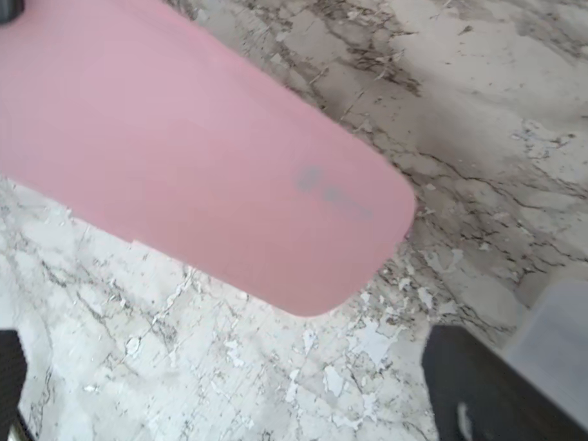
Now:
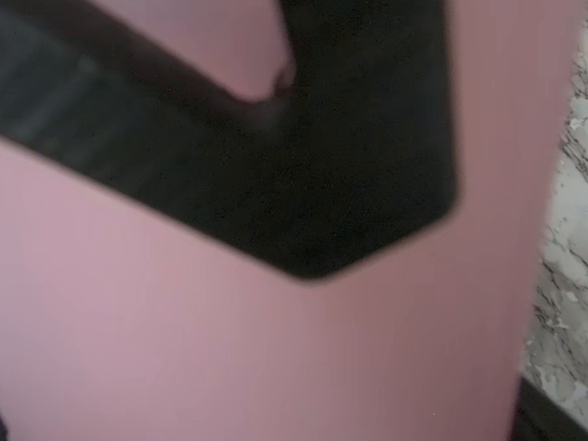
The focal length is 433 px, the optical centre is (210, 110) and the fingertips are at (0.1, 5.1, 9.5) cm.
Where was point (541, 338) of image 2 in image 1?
[417, 228]
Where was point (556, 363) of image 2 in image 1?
[433, 242]
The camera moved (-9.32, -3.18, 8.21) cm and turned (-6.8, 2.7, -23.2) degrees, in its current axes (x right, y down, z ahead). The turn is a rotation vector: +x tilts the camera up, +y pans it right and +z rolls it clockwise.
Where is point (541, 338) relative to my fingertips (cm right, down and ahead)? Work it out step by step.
Same point in image 1: (417, 228)
Lens distortion: small
Corrected for the turn = (417, 228) rotated by (6.8, -2.7, 23.2) degrees = (337, 238)
Disparity in x = 337 - 541 = -204 px
Pixels from centre = 337 - 210 = 127 px
Depth = (focal length * move right - pixels from centre * move ahead) / disparity = (433 * (-9.32) - 127 * 8.21) / (-204) = (-4035.56 - 1042.67) / (-204) = -5078.23 / (-204) = 24.9 cm
Right of the camera: about 19.1 cm
Down from the camera: about 12.3 cm
From the fingertips = (right, down, depth) - fingertips = (19.1, 12.3, 24.9) - (0.1, 5.1, 9.5) = (19.0, 7.2, 15.4) cm
Between the fingers? no
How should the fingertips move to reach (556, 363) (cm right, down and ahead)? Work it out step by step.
Same point in image 1: (433, 242)
Lens distortion: small
Corrected for the turn = (433, 242) rotated by (6.8, -2.7, 23.2) degrees = (345, 255)
Disparity in x = 345 - 556 = -211 px
Pixels from centre = 345 - 210 = 135 px
Depth = (focal length * move right - pixels from centre * move ahead) / disparity = (433 * (-9.32) - 135 * 8.21) / (-211) = (-4035.56 - 1108.35) / (-211) = -5143.91 / (-211) = 24.4 cm
Right of the camera: about 19.5 cm
Down from the camera: about 13.3 cm
From the fingertips = (right, down, depth) - fingertips = (19.5, 13.3, 24.4) - (0.1, 5.1, 9.5) = (19.4, 8.2, 14.9) cm
Between the fingers? no
